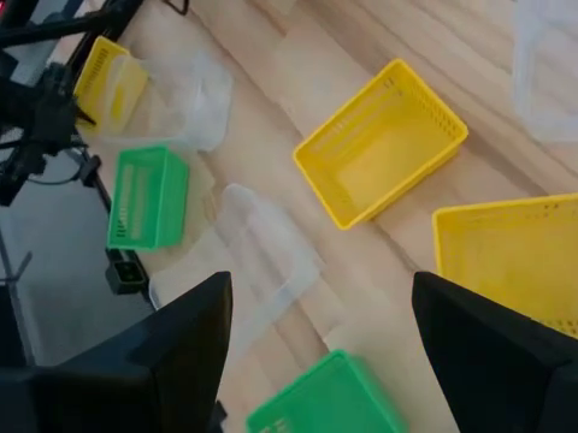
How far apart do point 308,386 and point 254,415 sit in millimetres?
67

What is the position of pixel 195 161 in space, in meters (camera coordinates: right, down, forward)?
(-0.143, -0.084, 0.601)

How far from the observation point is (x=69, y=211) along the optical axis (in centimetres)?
228.0

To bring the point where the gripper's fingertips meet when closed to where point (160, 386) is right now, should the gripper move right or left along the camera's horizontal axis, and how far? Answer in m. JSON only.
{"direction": "left", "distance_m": 0.031}

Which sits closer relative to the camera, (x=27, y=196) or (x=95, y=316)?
(x=95, y=316)

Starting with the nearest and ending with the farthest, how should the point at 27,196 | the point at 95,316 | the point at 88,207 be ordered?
the point at 95,316
the point at 88,207
the point at 27,196

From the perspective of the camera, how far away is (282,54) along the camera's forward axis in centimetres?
54.2

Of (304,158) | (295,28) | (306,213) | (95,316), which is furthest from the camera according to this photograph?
(95,316)

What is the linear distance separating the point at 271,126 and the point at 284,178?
0.258 ft

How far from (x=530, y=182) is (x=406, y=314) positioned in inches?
7.00

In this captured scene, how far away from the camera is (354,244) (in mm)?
451

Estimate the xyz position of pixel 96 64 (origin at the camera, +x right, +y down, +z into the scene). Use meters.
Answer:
(-0.343, -0.272, 0.695)

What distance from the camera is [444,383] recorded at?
0.089 m

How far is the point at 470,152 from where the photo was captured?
399mm

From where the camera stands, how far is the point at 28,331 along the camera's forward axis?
2.322 meters

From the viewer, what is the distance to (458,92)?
0.413 m

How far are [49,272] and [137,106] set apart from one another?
2.056 meters

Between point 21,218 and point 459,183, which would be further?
point 21,218

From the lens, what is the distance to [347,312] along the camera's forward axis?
0.444 meters

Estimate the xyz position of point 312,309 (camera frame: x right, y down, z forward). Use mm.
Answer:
(28, 112, 467)

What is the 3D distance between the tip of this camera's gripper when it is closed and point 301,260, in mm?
376

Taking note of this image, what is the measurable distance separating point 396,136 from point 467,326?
15.26 inches

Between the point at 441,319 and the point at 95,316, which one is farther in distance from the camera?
the point at 95,316

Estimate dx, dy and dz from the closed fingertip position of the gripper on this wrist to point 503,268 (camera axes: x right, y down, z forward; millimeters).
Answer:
(193, 30, 257)

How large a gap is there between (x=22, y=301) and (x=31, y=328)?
215mm

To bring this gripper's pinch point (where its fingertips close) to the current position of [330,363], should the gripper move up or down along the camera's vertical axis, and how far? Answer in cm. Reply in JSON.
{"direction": "down", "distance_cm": 13.5}

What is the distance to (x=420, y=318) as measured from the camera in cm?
10.1
